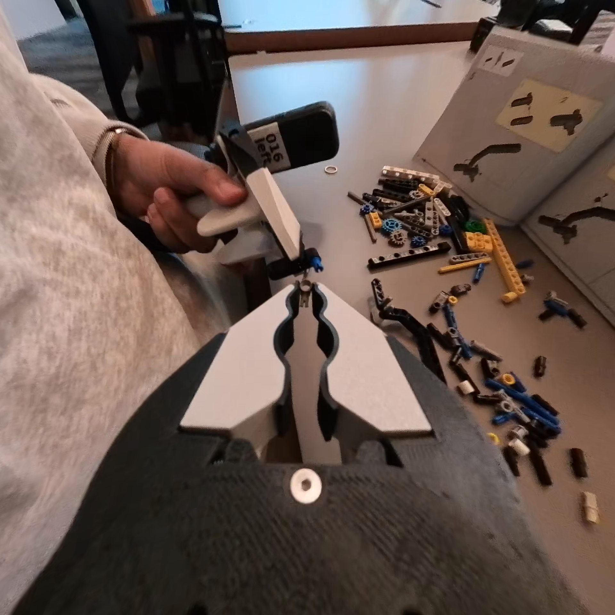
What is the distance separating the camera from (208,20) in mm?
673

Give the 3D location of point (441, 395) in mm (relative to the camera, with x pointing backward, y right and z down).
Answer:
(-73, 38, 25)

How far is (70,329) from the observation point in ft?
0.446

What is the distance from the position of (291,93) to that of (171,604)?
23.72 inches

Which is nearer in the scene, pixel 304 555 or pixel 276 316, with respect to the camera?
pixel 304 555

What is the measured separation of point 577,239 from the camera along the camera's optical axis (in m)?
0.236

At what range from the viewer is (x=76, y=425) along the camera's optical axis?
4.95 inches

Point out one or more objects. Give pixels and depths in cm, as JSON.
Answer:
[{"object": "grey table", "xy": [366, 100], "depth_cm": 45.2}, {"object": "beam", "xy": [282, 267], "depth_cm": 14.8}]

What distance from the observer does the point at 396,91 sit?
47.5 centimetres

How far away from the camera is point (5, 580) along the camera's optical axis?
98 millimetres

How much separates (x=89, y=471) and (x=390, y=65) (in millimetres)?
775

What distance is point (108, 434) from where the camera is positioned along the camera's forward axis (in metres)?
0.134

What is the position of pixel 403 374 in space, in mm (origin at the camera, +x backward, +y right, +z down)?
(-79, 29, 20)

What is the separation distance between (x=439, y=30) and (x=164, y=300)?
89.4cm

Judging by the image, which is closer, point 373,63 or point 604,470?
point 604,470

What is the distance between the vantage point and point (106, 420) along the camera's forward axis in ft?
0.444

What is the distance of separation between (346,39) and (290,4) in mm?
261

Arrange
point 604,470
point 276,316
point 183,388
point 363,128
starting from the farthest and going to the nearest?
point 363,128
point 604,470
point 276,316
point 183,388
